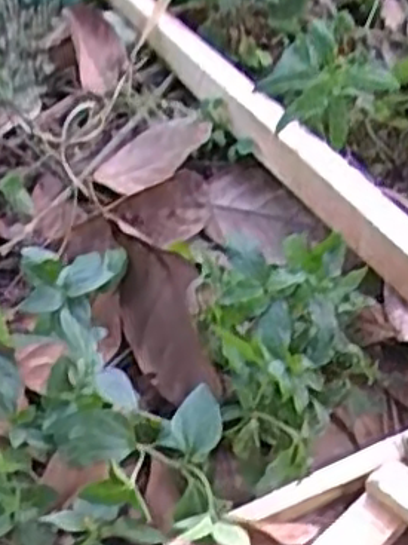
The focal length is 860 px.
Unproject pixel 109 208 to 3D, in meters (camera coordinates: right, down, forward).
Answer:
(-0.068, -0.046, 0.621)

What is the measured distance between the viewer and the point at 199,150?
64.9 centimetres

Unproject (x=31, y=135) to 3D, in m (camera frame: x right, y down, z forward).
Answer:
(-0.132, -0.104, 0.665)

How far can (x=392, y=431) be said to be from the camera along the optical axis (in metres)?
0.561

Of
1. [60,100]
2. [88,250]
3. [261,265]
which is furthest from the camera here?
[60,100]

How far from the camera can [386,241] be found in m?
0.579

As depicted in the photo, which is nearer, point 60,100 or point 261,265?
point 261,265

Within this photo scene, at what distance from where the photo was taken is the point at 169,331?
0.576m

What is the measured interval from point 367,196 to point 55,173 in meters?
0.231

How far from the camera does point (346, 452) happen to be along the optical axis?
0.554 metres

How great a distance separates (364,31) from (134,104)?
0.660 feet

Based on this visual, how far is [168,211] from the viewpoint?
0.628 meters

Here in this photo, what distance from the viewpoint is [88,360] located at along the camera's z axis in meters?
0.486

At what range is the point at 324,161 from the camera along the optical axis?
0.617 metres

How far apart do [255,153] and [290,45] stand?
101mm

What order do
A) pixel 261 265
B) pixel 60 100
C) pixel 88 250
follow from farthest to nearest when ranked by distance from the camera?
pixel 60 100 → pixel 88 250 → pixel 261 265

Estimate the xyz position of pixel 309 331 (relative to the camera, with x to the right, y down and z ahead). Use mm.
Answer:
(65, 37, 530)

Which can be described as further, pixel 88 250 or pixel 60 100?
pixel 60 100

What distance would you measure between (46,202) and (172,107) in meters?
0.121

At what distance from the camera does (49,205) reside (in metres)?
0.651

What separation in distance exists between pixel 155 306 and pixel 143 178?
0.118 meters

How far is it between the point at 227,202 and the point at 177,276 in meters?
0.091
